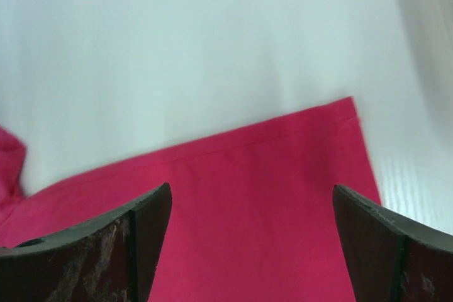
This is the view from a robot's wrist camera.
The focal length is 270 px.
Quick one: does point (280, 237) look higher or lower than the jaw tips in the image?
lower

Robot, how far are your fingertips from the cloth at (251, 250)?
4.8 in

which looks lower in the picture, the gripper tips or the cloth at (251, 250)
the cloth at (251, 250)

